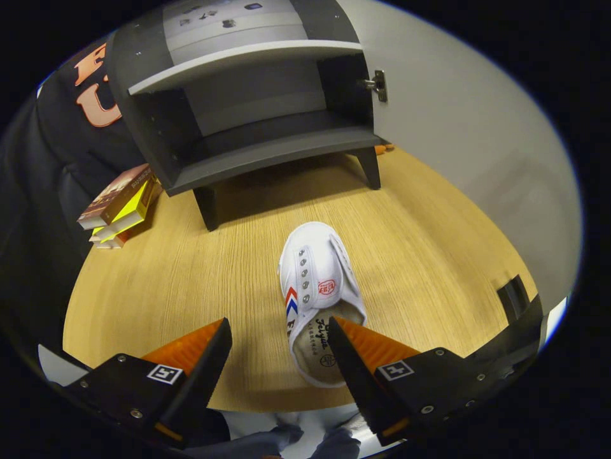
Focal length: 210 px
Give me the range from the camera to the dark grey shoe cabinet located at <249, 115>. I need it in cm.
about 48.8 cm
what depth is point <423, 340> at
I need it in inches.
about 7.6 in
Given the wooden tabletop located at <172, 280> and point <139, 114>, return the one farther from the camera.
the wooden tabletop located at <172, 280>
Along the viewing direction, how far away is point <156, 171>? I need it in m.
about 0.257 m
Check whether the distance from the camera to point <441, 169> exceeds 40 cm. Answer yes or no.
no
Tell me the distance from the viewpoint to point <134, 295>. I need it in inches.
about 11.3 in
